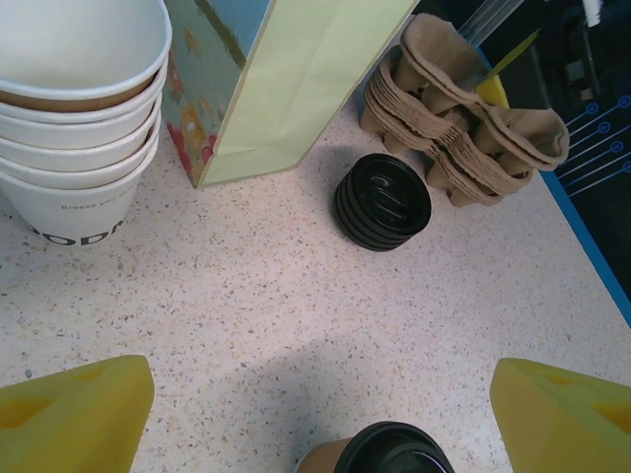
how far r the fingers from the pale green paper bag seen at (x=287, y=80)
[mm] Digits only.
212
What's the fingertip-to-target distance if the target is the takeout coffee seen at (x=389, y=452) in mm? Digits only.
147
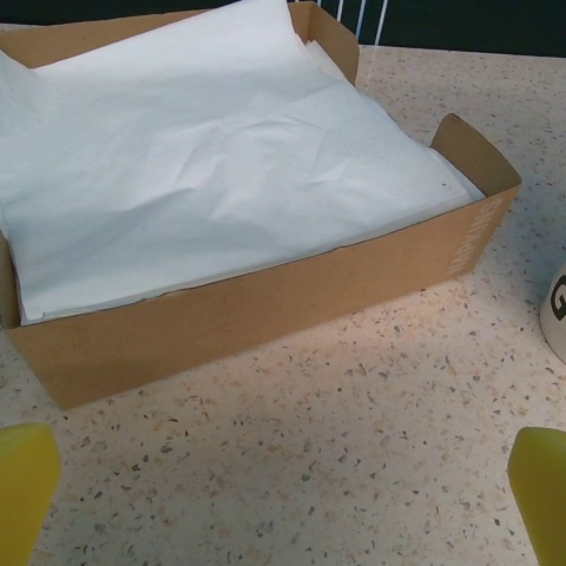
how far r the fingers from the low brown box seen at (x=252, y=313)
[mm] Digits only.
85
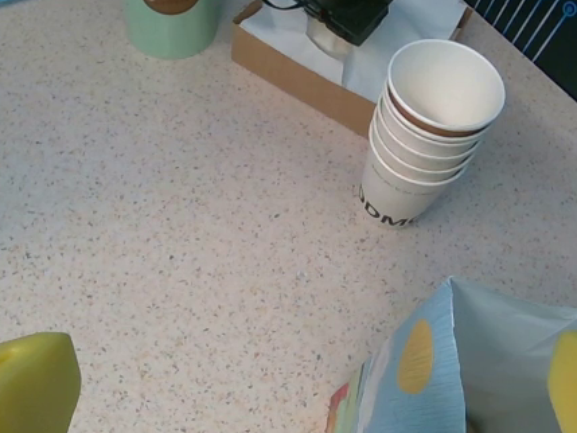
how far r the fingers from the open bag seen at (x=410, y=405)
[mm] Digits only.
134
